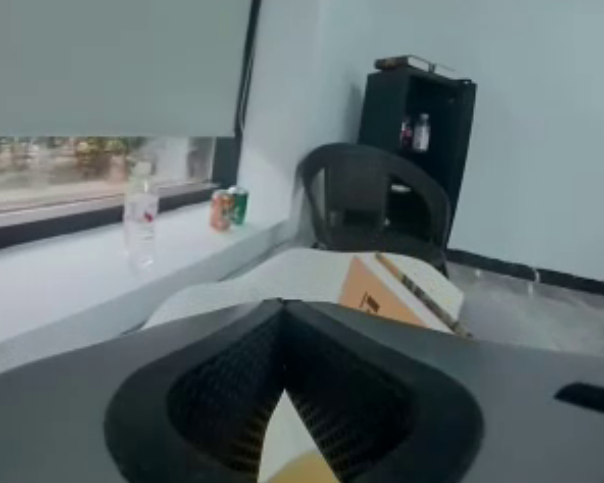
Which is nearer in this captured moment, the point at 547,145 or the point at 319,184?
the point at 319,184

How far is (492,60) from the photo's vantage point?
1.512 metres

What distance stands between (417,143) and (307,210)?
2.249 feet

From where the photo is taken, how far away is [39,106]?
0.452 m

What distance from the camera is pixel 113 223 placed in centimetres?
80.1

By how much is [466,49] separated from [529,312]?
1.584 metres

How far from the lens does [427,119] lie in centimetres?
137.9

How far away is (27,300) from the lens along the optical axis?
1.451ft

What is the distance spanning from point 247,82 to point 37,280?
36.72 inches

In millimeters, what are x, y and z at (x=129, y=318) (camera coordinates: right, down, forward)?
(-335, 169, 581)

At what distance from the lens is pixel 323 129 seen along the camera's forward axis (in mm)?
1194

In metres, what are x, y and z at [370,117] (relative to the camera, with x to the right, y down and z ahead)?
(0.370, -0.637, 1.503)

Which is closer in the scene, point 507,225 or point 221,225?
point 221,225

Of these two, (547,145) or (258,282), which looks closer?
(258,282)

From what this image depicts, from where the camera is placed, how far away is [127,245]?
2.022 ft

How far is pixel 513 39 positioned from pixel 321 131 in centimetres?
147.1

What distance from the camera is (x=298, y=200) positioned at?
45.15 inches

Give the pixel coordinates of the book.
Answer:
(398, 290)
